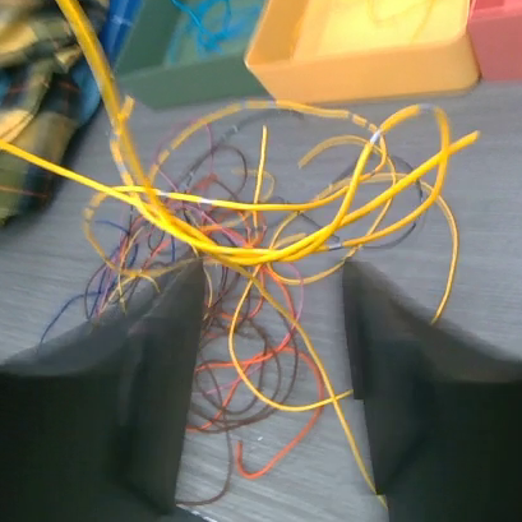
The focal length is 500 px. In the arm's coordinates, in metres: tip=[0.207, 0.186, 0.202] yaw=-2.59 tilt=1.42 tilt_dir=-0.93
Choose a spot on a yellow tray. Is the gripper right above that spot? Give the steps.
Yellow tray: at (364, 21)
Going straight down, the gripper lands at: (439, 388)
Gap right in the image ≈ -0.018 m
Gap up in the image ≈ 0.323 m
Image right, in the arm's axes = (cos(yaw), sin(yaw)) = (cos(-2.59), sin(-2.59)) = (-0.852, -0.524)
Image up, in the arm's axes = (-sin(yaw), cos(yaw)) = (0.524, -0.852)
Move = gap right × image right + gap up × image up = -0.018 × (-0.852, -0.524) + 0.323 × (0.524, -0.852) = (0.185, -0.266) m
Target = tip + move = (0.207, 0.186) + (0.185, -0.266) = (0.392, -0.080) m
Length of the move = √(0.185² + (-0.266)²) = 0.324 m
Lined up (within 0.02 m)? 0.324 ≥ 0.02, so no
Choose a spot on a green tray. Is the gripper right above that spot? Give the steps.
Green tray: at (165, 74)
Going straight down, the gripper lands at: (439, 388)
Gap right in the image ≈ -0.205 m
Gap up in the image ≈ 0.301 m
Image right, in the arm's axes = (cos(yaw), sin(yaw)) = (cos(-2.59), sin(-2.59)) = (-0.852, -0.524)
Image up, in the arm's axes = (-sin(yaw), cos(yaw)) = (0.524, -0.852)
Move = gap right × image right + gap up × image up = -0.205 × (-0.852, -0.524) + 0.301 × (0.524, -0.852) = (0.332, -0.149) m
Target = tip + move = (0.207, 0.186) + (0.332, -0.149) = (0.539, 0.037) m
Length of the move = √(0.332² + (-0.149)²) = 0.364 m
Lined up (within 0.02 m)? 0.364 ≥ 0.02, so no
